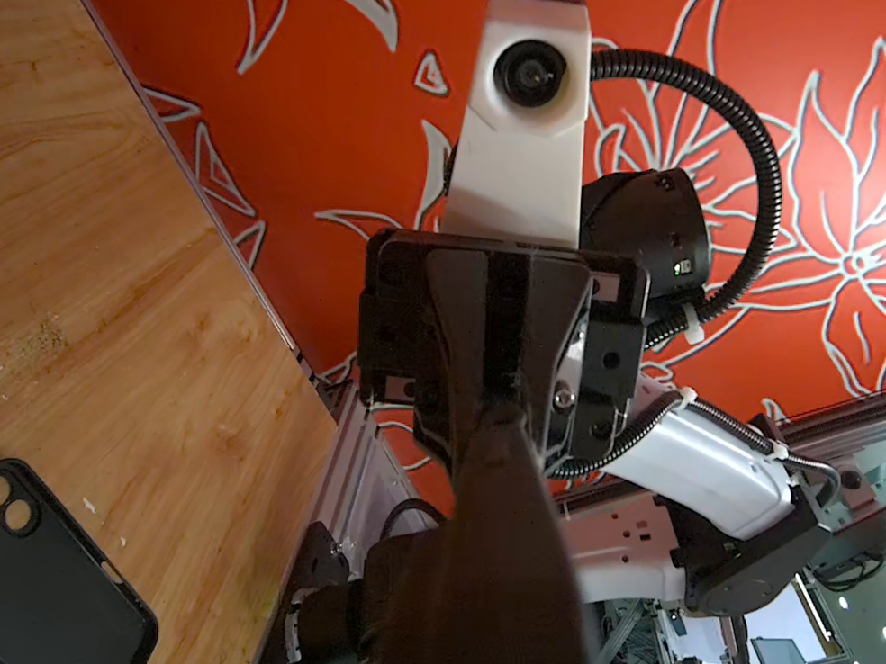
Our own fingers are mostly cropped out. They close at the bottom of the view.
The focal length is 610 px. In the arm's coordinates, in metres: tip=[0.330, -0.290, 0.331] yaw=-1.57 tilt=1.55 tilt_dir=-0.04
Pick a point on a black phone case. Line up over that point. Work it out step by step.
Black phone case: pixel (28, 600)
Spot straight below the gripper: left of the image
Offset right in the image ≈ 0.086 m
Offset up in the image ≈ 0.158 m
Image right, in the arm's axes = (cos(yaw), sin(yaw)) = (cos(-1.57), sin(-1.57)) = (0.001, -1.000)
Image up, in the arm's axes = (-sin(yaw), cos(yaw)) = (1.000, 0.001)
Move = offset right · image right + offset up · image up = 0.086 · (0.001, -1.000) + 0.158 · (1.000, 0.001) = (0.158, -0.086) m
New position = tip + move = (0.330, -0.290) + (0.158, -0.086) = (0.488, -0.376) m
Length of the move = √(0.158² + (-0.086)²) = 0.180 m
Lined up before moving (within 0.02 m)? 0.180 ≥ 0.02, so no
